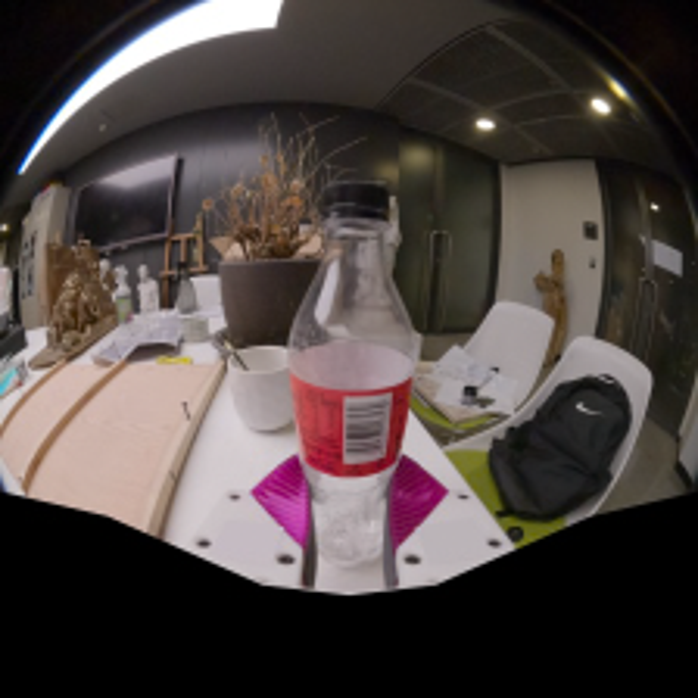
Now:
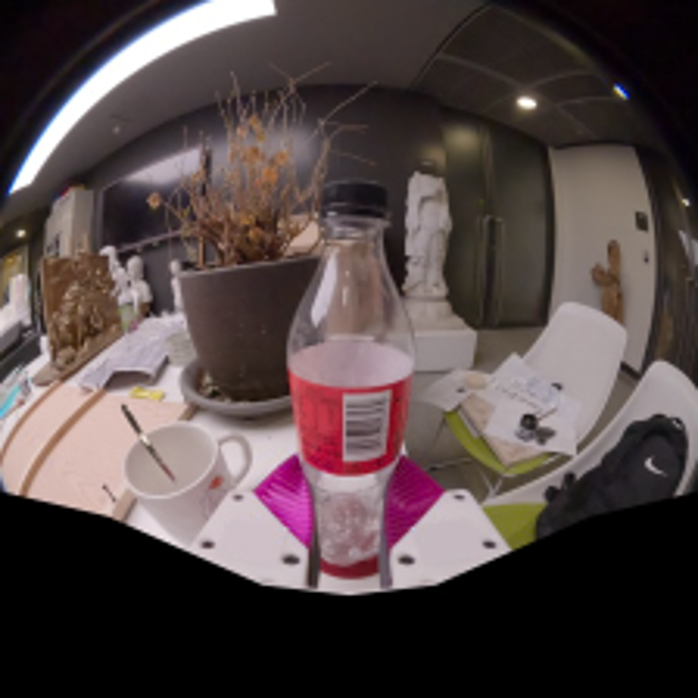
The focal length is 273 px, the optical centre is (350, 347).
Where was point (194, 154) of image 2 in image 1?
[170, 160]
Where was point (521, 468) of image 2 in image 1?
[468, 425]
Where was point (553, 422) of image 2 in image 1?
[491, 392]
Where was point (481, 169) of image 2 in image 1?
[432, 187]
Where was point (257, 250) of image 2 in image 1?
[283, 252]
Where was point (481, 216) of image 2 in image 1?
[428, 230]
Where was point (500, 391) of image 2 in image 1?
[444, 374]
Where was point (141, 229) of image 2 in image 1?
[110, 233]
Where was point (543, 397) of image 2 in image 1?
[483, 378]
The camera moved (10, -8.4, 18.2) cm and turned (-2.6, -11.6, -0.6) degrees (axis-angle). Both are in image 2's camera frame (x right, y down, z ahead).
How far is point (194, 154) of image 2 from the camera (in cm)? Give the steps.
In image 1: (170, 160)
Lens distortion: too large to triangulate
Depth by eye ~ 171.6 cm
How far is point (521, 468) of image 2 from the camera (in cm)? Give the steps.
In image 1: (468, 425)
Lens distortion: too large to triangulate
Depth by eye ~ 53.4 cm
